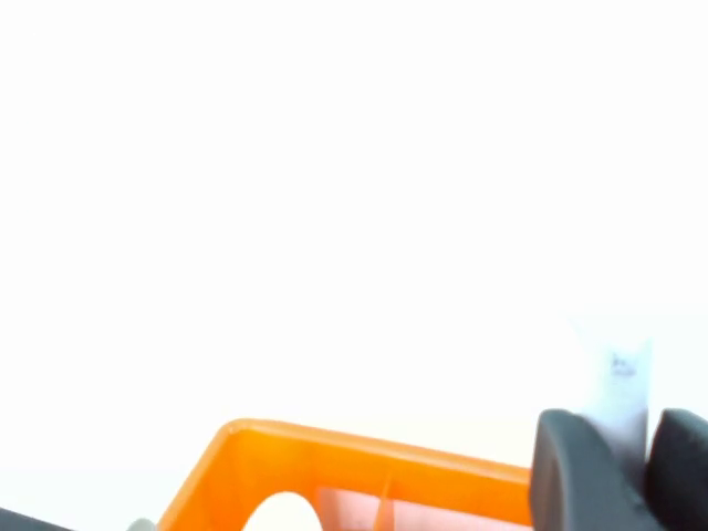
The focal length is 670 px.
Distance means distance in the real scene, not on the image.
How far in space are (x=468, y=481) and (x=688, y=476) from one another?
15.2cm

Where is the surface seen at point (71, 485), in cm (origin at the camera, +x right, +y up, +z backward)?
(-16.6, -12.1, -40.1)

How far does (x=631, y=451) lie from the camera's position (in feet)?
0.401

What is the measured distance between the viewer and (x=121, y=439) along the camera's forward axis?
15.55 inches

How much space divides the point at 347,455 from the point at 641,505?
180 millimetres

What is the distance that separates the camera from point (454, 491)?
0.829 feet

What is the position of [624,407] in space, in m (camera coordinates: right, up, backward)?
(0.049, -0.023, -0.121)

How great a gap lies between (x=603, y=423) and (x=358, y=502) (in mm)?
162

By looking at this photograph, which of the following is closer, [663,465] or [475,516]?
[663,465]

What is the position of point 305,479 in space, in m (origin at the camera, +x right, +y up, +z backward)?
(-0.018, -0.079, -0.266)

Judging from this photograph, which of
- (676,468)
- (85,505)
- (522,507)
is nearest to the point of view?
(676,468)

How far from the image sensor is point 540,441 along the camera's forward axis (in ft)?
0.373

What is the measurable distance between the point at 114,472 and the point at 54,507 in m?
0.039

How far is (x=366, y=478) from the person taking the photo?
26.0 centimetres

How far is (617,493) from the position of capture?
3.46 inches

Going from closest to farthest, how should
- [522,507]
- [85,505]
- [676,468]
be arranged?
[676,468] < [522,507] < [85,505]

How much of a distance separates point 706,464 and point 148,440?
0.344m

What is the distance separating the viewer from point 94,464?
401 mm

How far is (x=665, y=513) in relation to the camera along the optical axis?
0.367ft

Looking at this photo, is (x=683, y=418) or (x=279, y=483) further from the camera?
(x=279, y=483)

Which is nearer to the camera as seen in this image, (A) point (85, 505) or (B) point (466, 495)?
(B) point (466, 495)

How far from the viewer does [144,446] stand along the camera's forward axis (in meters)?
0.393

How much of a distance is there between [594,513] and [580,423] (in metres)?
0.027
